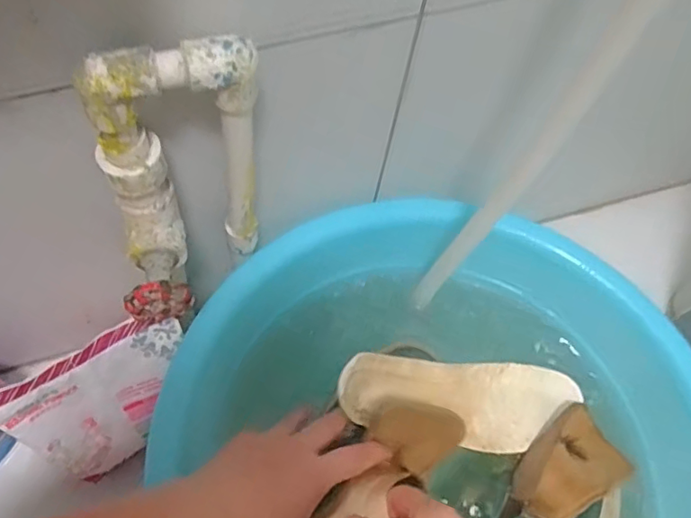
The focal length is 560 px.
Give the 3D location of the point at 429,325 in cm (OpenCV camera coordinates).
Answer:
(8.4, 6.8, 57.7)

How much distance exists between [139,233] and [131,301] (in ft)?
0.162

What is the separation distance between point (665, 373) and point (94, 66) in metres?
0.497

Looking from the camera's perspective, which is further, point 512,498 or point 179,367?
point 512,498

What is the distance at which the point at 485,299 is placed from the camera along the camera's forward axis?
577 millimetres

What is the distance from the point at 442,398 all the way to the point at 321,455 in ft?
0.457

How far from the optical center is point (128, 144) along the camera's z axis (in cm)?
33.0

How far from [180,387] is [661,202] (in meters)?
0.714

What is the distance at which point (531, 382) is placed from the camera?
546 millimetres

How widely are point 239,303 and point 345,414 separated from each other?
12.6 cm

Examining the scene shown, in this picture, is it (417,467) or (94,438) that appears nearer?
(417,467)

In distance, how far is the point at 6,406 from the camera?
1.334 feet

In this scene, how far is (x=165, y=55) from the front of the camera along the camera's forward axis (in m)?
0.296

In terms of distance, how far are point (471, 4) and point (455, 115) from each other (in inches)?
4.37

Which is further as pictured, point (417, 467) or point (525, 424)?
point (525, 424)

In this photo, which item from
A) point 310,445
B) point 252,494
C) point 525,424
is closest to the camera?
point 252,494

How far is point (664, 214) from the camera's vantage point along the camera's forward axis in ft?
2.695

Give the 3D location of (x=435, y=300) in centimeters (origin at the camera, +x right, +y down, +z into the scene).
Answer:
(8.9, 4.2, 57.0)

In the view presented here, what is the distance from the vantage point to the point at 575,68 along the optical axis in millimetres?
824

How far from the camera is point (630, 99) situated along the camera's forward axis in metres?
0.828

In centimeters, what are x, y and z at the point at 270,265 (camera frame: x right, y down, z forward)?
(-6.5, 0.6, 48.3)

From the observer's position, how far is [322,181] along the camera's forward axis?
0.492m

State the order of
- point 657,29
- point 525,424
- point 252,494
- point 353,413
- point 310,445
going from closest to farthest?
1. point 252,494
2. point 310,445
3. point 353,413
4. point 525,424
5. point 657,29
